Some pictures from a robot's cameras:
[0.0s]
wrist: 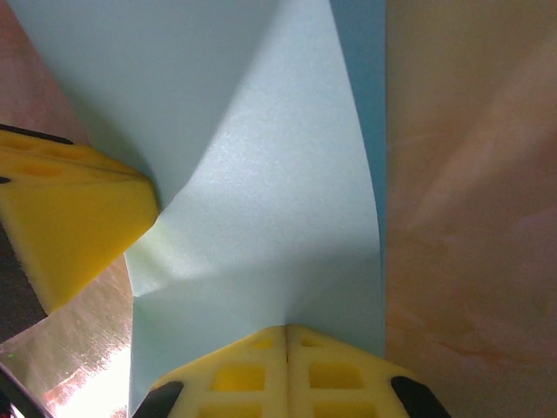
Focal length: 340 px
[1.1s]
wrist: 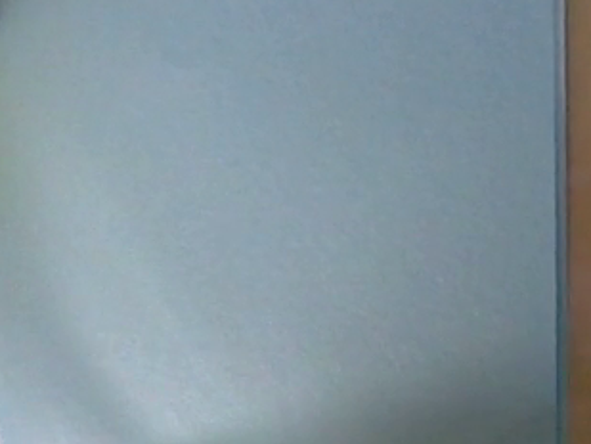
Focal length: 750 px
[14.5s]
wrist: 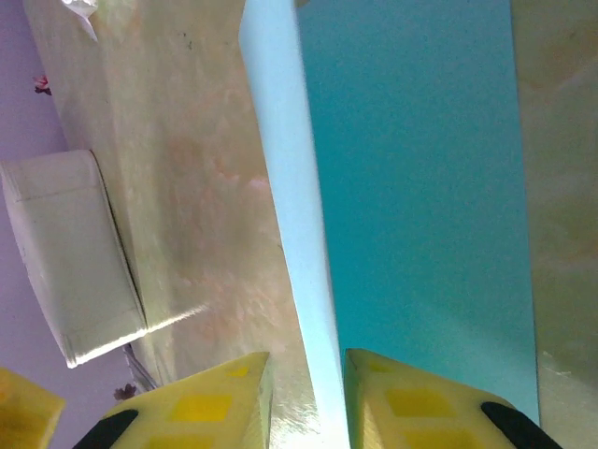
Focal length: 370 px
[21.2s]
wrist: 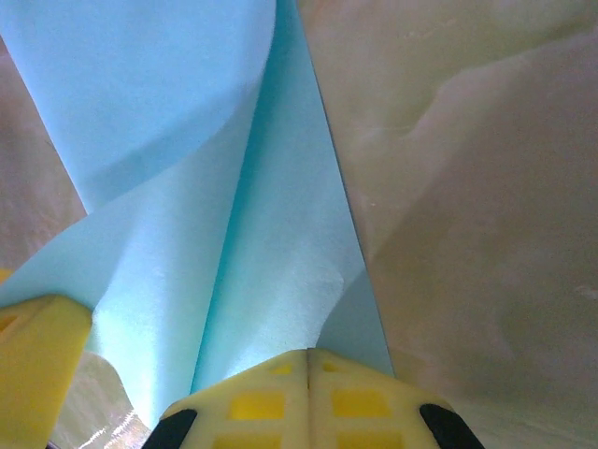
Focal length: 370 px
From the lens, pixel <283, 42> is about 2.7 inches away.
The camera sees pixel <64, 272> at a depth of 3.8 inches.
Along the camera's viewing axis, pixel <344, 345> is 3.4 inches out.
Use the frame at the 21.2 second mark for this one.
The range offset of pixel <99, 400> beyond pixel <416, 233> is 5.2 inches.
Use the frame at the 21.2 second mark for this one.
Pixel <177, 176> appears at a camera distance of 3.5 inches.
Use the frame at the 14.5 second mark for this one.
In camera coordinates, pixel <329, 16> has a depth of 4.4 inches.
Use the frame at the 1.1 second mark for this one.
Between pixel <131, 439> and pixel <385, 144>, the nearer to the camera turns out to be pixel <385, 144>.
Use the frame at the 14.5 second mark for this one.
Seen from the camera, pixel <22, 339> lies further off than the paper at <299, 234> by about 17.7 inches.
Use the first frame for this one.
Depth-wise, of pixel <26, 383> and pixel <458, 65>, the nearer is pixel <458, 65>.
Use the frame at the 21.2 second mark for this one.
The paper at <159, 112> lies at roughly 3.7 inches from the camera.
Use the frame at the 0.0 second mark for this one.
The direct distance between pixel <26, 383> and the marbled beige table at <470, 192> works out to 15.3 inches.
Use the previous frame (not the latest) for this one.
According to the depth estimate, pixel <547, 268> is 3.3 inches from the camera.
